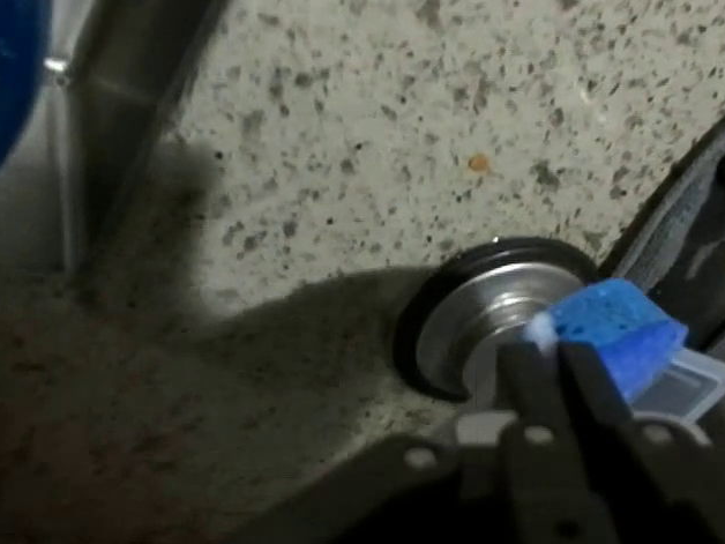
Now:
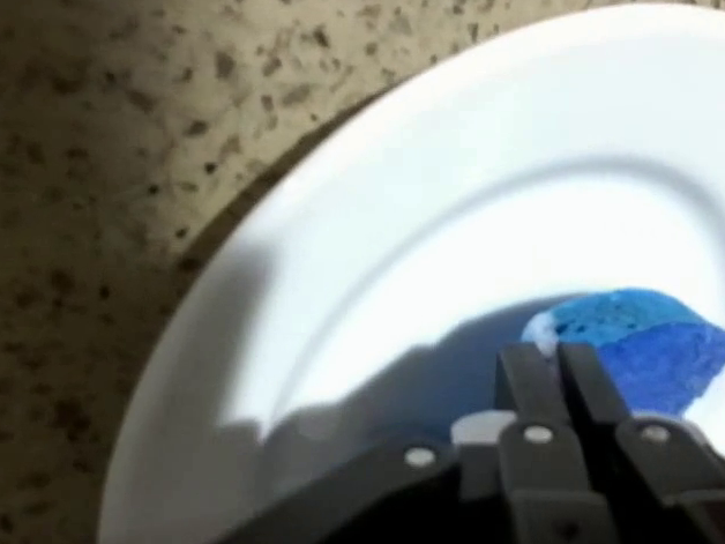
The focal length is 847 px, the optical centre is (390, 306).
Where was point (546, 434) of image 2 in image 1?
on the gripper
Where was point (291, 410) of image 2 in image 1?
out of view
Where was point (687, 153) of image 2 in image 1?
out of view
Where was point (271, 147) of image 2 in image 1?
out of view
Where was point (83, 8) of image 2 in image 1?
out of view
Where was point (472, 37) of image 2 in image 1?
out of view
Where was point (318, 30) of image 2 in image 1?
out of view
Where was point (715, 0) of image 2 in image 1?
out of view
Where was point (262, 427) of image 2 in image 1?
out of view
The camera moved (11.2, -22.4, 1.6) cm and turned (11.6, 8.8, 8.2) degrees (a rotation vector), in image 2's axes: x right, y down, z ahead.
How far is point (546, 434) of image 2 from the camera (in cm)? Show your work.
Match in image 1: it moves with the camera, so can't triangulate
Estimated depth ≈ 12.8 cm
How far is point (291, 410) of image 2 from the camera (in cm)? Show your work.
Match in image 1: out of view, so can't triangulate
Estimated depth ≈ 17.8 cm
